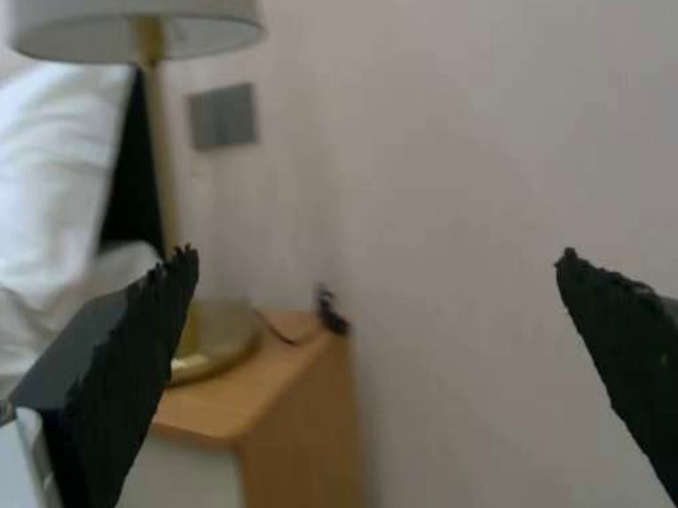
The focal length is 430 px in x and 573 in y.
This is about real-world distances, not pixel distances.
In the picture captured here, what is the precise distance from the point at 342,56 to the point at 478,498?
655 millimetres

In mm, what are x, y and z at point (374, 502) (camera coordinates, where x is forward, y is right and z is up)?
(880, 72, -386)

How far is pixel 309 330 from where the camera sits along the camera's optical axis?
28.09 inches

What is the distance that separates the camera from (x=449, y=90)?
2.303 ft

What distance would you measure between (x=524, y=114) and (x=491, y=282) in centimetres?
20.6

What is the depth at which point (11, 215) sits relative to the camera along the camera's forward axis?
2.514 ft

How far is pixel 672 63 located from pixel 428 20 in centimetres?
34.0

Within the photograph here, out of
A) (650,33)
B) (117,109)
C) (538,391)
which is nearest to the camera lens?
(650,33)

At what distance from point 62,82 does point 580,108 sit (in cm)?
95.0

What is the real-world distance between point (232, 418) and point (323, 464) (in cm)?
20.7

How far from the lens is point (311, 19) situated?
0.791 metres

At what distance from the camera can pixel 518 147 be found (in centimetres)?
66.7

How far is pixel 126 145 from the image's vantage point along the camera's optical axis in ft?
3.068

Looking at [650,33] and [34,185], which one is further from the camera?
[34,185]

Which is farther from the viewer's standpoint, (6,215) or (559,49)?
(6,215)

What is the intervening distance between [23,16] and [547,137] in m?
0.698

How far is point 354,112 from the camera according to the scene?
0.780 m

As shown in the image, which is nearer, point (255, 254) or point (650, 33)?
point (650, 33)

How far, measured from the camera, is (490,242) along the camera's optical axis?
2.314ft

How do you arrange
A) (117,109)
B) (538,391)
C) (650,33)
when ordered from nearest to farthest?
1. (650,33)
2. (538,391)
3. (117,109)

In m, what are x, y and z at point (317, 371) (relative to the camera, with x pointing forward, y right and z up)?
(0.639, -0.033, -0.131)

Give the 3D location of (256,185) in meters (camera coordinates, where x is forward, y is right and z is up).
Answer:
(0.895, -0.172, 0.106)

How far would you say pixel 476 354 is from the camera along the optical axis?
2.433ft
